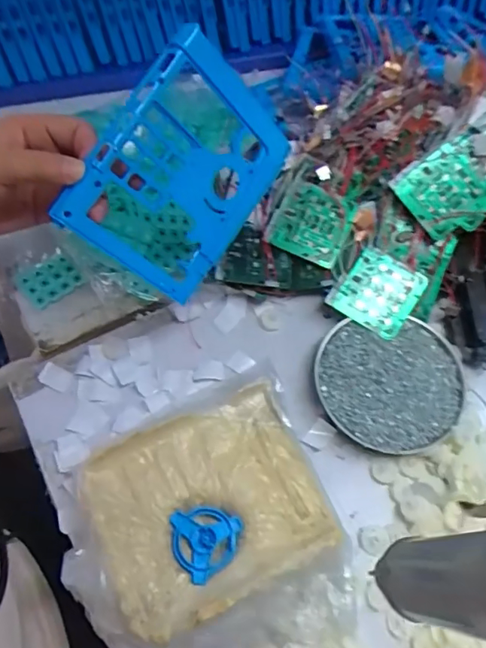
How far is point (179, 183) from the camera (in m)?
0.379
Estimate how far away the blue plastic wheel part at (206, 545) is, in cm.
40.6
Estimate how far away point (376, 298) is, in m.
0.494
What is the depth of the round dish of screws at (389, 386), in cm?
47.5
